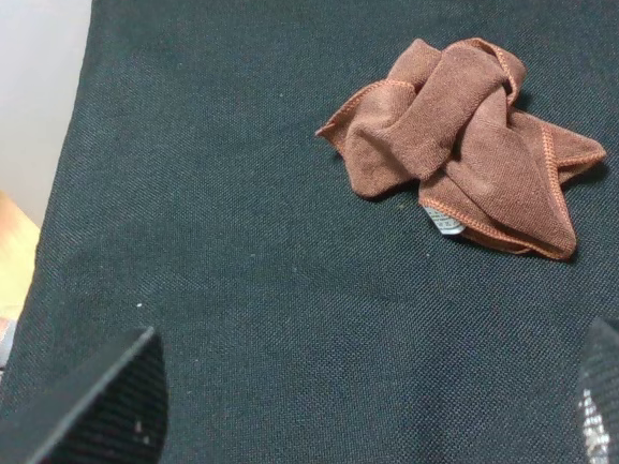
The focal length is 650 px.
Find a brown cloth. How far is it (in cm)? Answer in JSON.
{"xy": [440, 123], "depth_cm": 37.7}
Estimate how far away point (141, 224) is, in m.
0.418
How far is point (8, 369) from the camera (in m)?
0.373
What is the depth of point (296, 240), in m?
0.406
